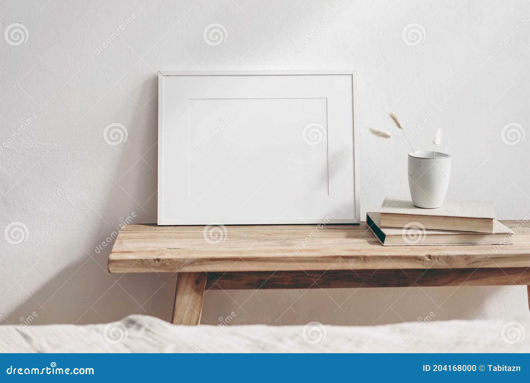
More than 20 cm wide: is that true of the white picture frame? -> yes
What length does the hardcover book at <436, 235> have? -> It comes to about 21.4 cm.
I'm curious how long the ceramic mug at <429, 178> is. -> 9.0 cm, roughly.
In three-dimensional space, how far apart are the hardcover book at <436, 235> and the white picture frame at <258, 148>? -> About 32.6 cm apart.
How much jaw opening does the ceramic mug at <429, 178> require? -> I'd put it at 6.2 cm.
Figure out the length of the stack of book at <437, 223>. -> around 22.3 cm
